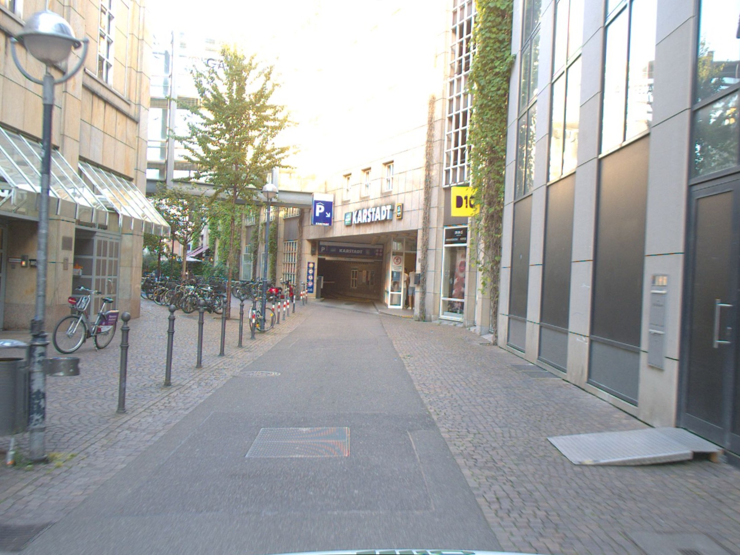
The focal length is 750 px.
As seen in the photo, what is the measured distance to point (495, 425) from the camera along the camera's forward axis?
7.85 meters

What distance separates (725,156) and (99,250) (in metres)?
16.3

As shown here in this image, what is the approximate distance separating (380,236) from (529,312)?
2003 cm

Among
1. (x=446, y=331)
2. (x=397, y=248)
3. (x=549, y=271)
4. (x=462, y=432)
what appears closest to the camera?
(x=462, y=432)

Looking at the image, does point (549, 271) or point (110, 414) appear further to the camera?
point (549, 271)

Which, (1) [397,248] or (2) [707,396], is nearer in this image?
(2) [707,396]

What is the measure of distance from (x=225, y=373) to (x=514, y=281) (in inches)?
278

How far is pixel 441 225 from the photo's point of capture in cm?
2676

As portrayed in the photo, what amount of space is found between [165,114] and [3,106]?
83.9ft

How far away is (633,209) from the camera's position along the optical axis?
8.89 m

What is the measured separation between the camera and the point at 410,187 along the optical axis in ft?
94.8

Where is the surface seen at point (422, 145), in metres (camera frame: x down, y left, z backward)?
(-4.76, -1.97, -28.20)

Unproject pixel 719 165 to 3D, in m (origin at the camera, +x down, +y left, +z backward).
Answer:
(-1.04, -3.40, -7.22)

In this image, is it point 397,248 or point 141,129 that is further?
point 397,248

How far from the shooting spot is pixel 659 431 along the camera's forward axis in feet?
22.9

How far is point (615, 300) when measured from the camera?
958 centimetres

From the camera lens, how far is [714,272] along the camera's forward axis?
6.79 m

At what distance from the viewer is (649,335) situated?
27.0ft

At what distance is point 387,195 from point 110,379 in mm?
21532

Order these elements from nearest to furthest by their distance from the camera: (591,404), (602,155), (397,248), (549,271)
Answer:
(591,404) → (602,155) → (549,271) → (397,248)

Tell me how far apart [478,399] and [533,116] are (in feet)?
25.0

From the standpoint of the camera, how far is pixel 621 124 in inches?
381

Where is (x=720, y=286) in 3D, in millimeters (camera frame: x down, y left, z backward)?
(81, -3182, -6751)
